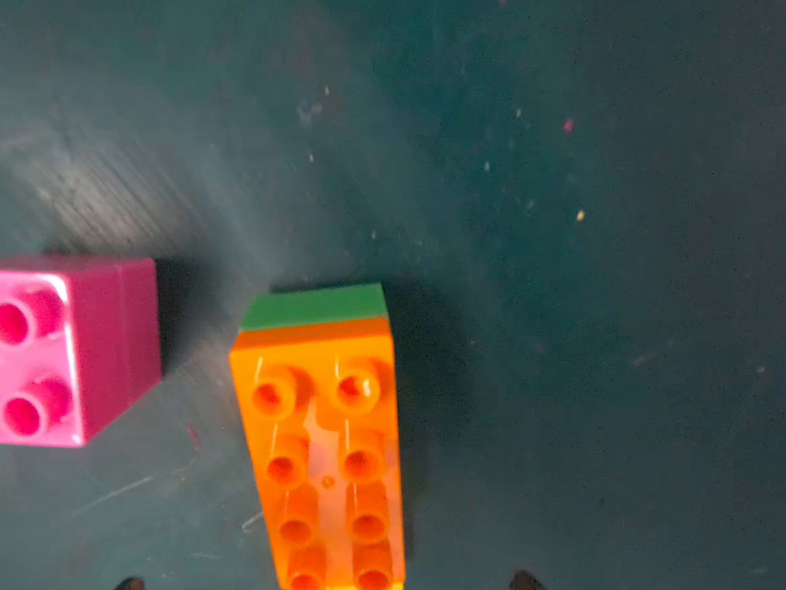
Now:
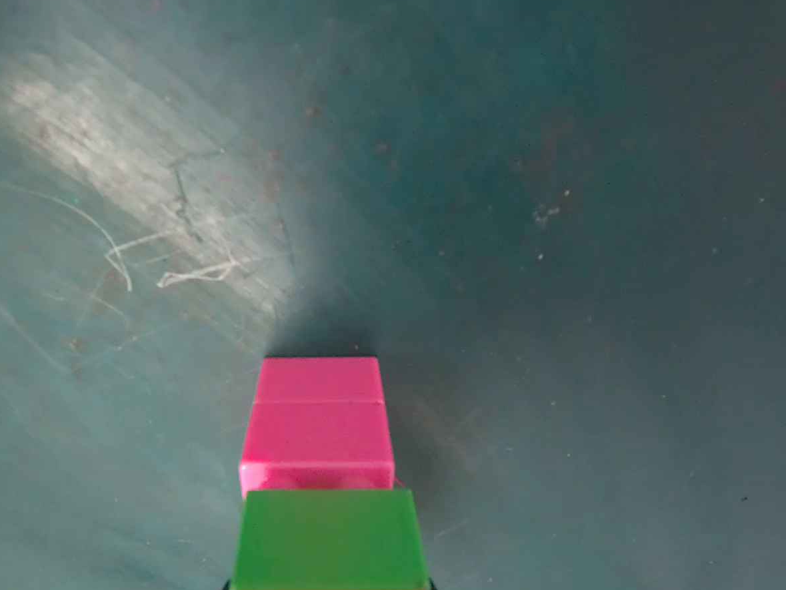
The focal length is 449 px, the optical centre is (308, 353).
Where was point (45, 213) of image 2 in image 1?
out of view
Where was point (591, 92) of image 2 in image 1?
out of view
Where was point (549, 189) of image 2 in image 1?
[308, 84]
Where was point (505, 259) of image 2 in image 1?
[278, 157]
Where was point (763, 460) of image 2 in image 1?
[610, 438]
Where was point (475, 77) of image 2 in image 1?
out of view
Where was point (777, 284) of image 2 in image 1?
[562, 208]
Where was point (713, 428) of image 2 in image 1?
[540, 387]
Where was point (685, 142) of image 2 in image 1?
[430, 47]
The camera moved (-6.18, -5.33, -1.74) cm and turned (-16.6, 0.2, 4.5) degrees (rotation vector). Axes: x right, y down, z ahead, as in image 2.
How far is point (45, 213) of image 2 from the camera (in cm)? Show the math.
Match in image 1: out of view, so can't triangulate
Estimated depth ~ 10.6 cm
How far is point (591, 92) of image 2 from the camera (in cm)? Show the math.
Match in image 1: out of view, so can't triangulate
Estimated depth ~ 9.5 cm
